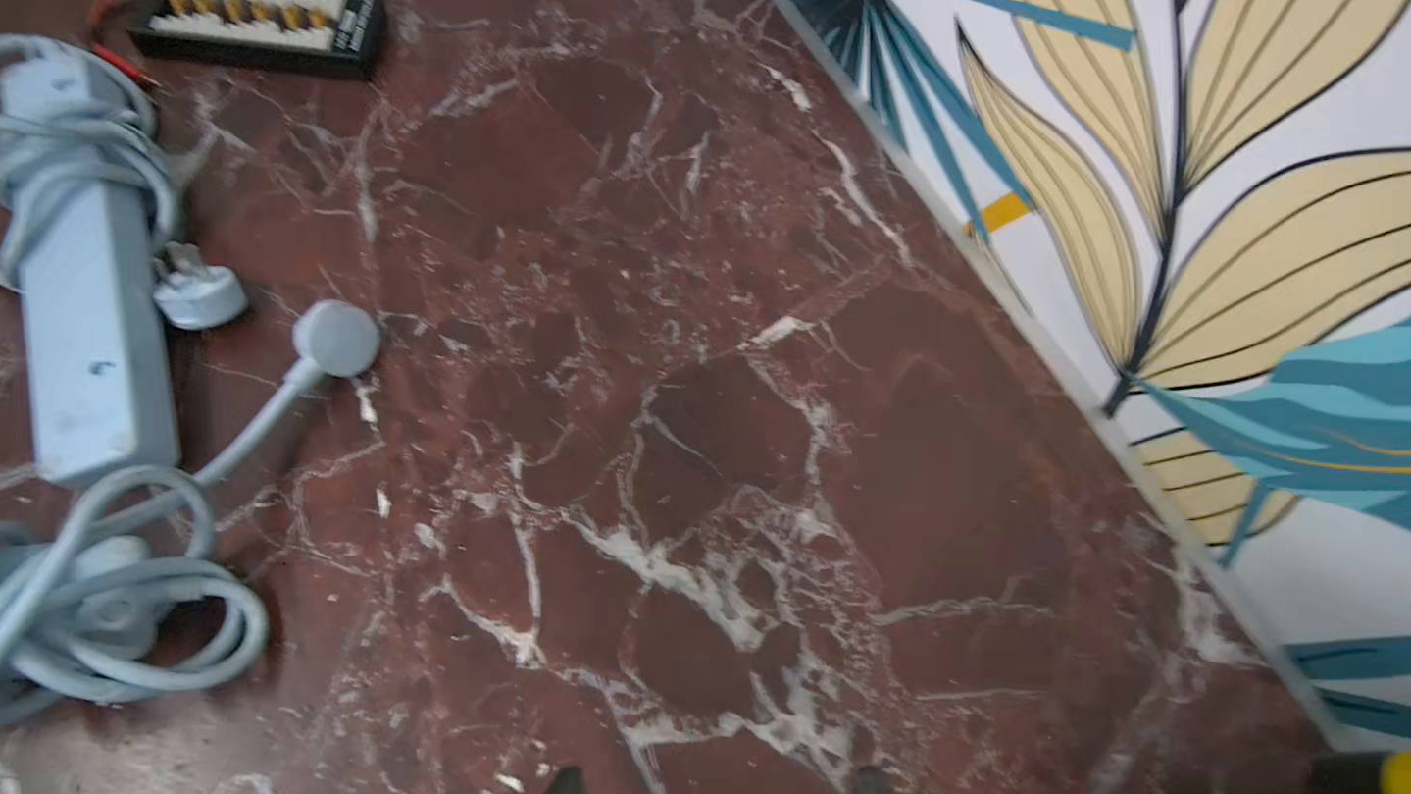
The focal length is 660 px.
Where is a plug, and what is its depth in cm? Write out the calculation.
Location: (200, 299)
Edges: (156, 268), (233, 318)
Size in the image = √((233 - 156)² + (318 - 268)²) = 92 px
Physical size ≈ 4.6 cm
Depth = focal length × physical size / size in the image = 660 × 4.6 / 92 = 33.0 cm
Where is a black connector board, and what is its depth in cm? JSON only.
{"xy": [220, 18], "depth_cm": 43.6}
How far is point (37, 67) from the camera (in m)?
0.356
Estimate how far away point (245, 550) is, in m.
0.320
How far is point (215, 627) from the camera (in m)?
0.305
